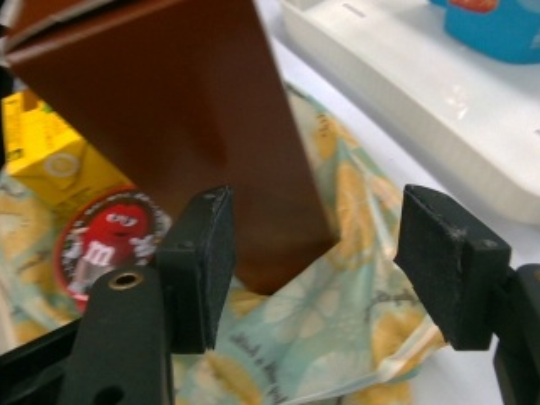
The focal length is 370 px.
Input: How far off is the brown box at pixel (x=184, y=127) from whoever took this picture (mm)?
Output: 98 millimeters.
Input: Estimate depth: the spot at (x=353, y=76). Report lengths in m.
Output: 0.299 meters.
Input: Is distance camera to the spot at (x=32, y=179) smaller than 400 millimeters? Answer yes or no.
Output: Yes.
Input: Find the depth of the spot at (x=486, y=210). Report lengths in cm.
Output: 22.4 centimeters.
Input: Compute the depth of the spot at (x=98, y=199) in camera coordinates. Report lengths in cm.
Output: 20.3 centimeters.
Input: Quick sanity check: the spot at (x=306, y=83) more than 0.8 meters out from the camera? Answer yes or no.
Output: No.
